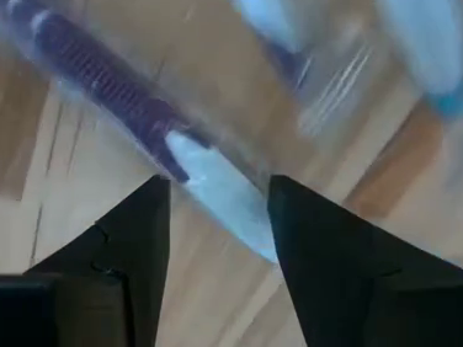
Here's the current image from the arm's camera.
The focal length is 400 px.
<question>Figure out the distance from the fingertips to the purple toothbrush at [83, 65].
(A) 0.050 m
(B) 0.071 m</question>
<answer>(A) 0.050 m</answer>
